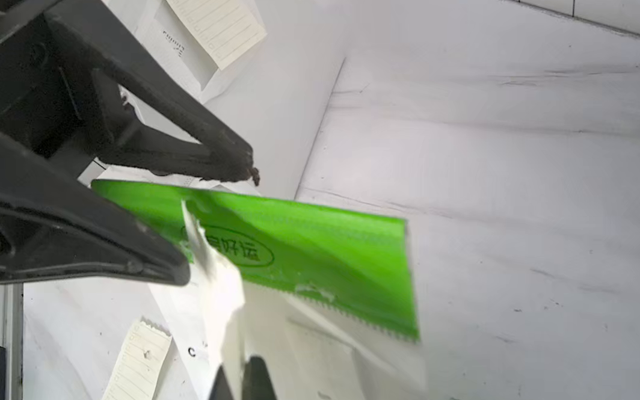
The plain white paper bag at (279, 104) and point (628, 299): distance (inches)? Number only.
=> 11.5
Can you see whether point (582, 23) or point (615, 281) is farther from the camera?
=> point (582, 23)
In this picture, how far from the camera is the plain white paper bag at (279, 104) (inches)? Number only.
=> 16.0
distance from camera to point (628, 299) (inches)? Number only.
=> 12.1
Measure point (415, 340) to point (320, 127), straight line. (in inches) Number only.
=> 15.1
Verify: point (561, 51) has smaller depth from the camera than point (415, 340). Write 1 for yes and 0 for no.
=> 0
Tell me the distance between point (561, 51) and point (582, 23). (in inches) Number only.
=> 1.4
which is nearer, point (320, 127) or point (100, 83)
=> point (100, 83)
